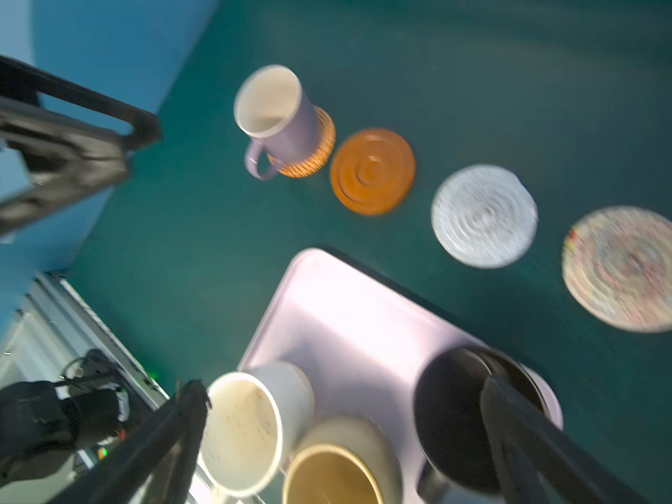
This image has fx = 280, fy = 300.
the grey coaster at x=484, y=207 left/right of gripper = right
the grey coaster at x=484, y=207 axial distance ahead of gripper (cm) = 23
the wooden coaster at x=297, y=170 distance (gripper tips) (cm) = 34
gripper-frame in-plane fingertip move to the lavender mug at x=274, y=112 (cm; positive means right and up) = [-7, +5]
the lavender mug at x=274, y=112 offset from the fingertips along pointing direction (cm) = 33
